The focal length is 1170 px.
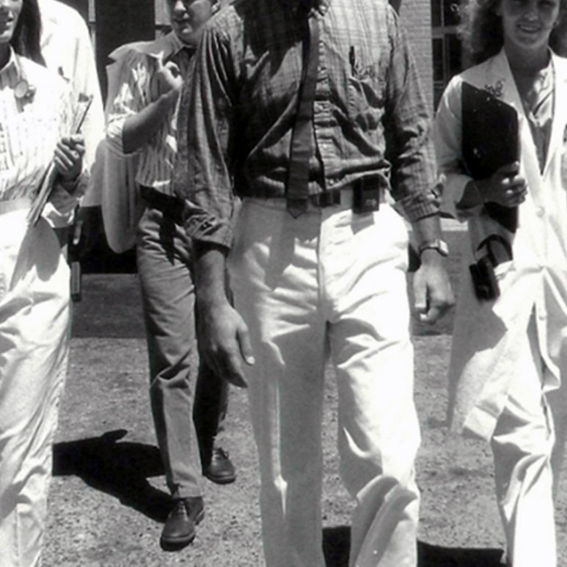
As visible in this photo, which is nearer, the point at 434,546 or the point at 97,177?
the point at 434,546

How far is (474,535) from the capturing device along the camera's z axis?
419cm

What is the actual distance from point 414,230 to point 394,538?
802mm

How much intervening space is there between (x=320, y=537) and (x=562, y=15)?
5.66ft

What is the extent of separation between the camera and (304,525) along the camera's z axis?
2993 mm

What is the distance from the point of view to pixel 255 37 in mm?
2915

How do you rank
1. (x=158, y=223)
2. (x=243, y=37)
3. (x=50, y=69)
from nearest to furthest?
(x=243, y=37) < (x=50, y=69) < (x=158, y=223)

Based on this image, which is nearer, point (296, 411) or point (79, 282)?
point (296, 411)

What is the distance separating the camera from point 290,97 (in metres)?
2.88

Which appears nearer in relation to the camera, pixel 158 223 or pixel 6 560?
pixel 6 560

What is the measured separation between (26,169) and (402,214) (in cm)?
105

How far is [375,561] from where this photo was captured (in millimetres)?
2807

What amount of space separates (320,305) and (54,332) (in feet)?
2.92

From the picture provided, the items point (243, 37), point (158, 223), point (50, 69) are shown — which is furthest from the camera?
point (158, 223)

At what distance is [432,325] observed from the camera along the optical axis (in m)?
3.08

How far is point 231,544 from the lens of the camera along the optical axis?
13.5ft

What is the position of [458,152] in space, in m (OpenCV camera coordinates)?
(0.52, -0.39, 3.51)

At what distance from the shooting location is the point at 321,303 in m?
2.86

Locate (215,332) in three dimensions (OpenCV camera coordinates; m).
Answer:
(-0.16, 0.12, 2.80)

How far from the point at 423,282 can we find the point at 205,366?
1.94m

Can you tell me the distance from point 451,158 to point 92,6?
101 ft

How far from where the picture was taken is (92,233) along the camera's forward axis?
5829 millimetres

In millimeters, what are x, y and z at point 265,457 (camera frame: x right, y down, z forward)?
(-45, 445, 3002)
